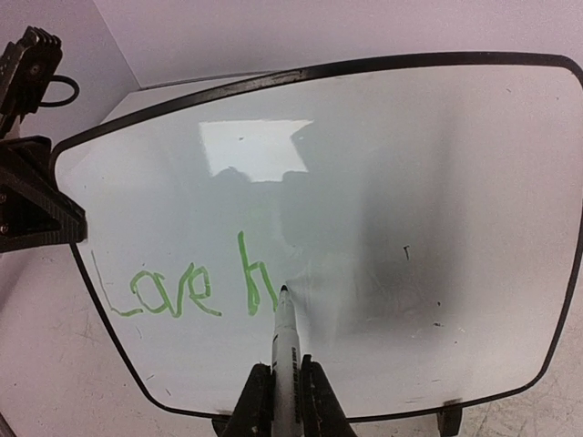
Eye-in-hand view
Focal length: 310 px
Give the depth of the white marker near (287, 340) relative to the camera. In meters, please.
0.110 meters

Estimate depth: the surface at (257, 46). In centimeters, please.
55.8 centimeters

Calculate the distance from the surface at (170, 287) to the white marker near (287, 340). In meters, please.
0.081 meters

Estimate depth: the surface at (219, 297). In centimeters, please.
15.8 centimeters

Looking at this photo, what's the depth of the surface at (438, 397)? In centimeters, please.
16.3 centimeters

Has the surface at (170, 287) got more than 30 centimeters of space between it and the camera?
no

